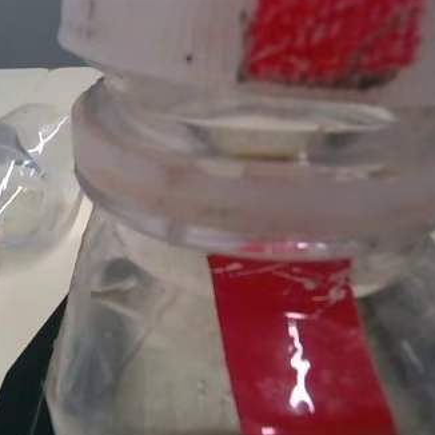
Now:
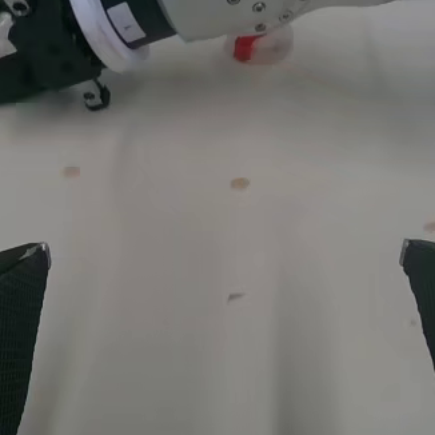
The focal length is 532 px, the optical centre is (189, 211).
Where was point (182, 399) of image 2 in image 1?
out of view
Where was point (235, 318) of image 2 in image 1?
out of view
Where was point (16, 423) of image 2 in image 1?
on the gripper
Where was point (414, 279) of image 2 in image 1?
on the gripper
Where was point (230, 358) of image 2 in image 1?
out of view
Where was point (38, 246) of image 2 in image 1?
on the gripper
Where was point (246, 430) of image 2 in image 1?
out of view
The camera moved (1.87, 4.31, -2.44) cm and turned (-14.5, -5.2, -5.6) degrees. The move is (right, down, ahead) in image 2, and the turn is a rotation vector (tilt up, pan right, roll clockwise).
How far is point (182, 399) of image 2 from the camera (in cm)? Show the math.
Match in image 1: out of view, so can't triangulate
Depth ≈ 17.9 cm
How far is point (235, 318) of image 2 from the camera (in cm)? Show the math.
Match in image 1: out of view, so can't triangulate
Depth ≈ 20.0 cm
